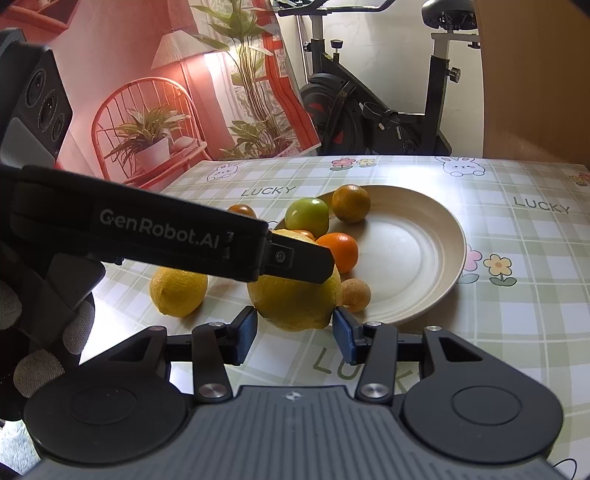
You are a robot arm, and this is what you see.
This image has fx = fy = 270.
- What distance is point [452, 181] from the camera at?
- Around 32.2 cm
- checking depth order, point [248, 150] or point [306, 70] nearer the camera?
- Point [248, 150]
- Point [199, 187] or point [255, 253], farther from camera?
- Point [199, 187]
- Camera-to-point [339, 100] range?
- Around 103.1 cm
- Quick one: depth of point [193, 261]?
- Around 8.4 cm
